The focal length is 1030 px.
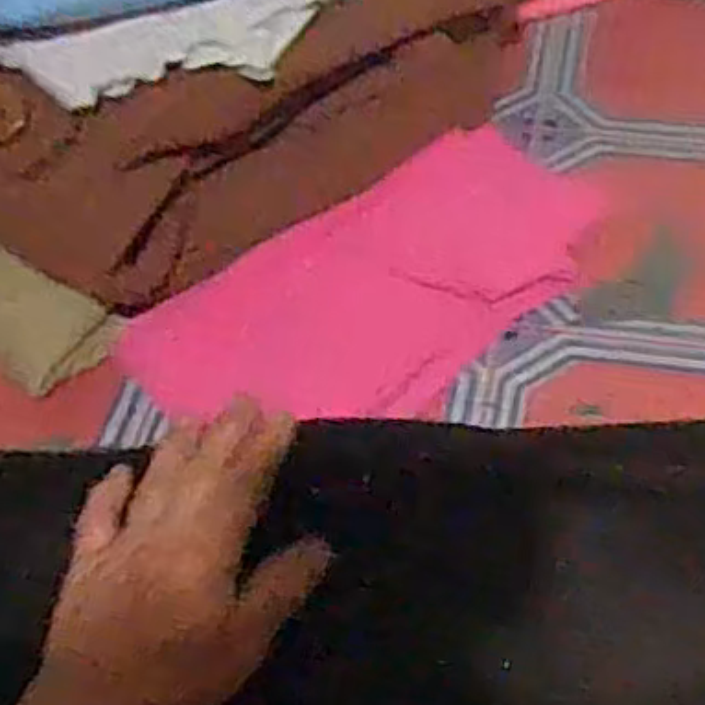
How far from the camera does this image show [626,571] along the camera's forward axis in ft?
1.67

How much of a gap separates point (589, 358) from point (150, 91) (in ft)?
0.81

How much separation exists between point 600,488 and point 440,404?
0.302 feet

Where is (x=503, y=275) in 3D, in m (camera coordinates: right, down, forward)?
(0.082, -0.041, 0.557)

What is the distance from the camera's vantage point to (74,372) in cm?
55.2

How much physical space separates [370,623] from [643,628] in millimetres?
147

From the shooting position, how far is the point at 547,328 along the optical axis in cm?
54.4

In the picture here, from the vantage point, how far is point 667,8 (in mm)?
735

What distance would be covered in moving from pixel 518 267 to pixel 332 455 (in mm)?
161

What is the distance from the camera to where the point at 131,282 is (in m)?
0.53

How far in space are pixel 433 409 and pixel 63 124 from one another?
21.1 cm

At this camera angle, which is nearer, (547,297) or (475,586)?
(475,586)

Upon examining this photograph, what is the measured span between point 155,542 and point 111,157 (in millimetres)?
178

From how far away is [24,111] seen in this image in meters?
0.50

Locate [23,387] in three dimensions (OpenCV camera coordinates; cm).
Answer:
(-16.3, 2.0, 56.1)

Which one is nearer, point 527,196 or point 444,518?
point 444,518

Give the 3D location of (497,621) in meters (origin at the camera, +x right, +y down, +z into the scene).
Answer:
(0.072, 0.133, 0.498)

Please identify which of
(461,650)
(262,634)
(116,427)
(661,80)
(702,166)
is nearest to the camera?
(262,634)

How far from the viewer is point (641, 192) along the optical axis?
1.954 ft

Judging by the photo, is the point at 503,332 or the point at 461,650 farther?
the point at 503,332

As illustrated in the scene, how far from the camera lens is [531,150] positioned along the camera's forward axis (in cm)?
63.6

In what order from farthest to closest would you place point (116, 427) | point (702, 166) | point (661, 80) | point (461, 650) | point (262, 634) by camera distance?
1. point (661, 80)
2. point (702, 166)
3. point (116, 427)
4. point (461, 650)
5. point (262, 634)

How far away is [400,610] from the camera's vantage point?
478 mm
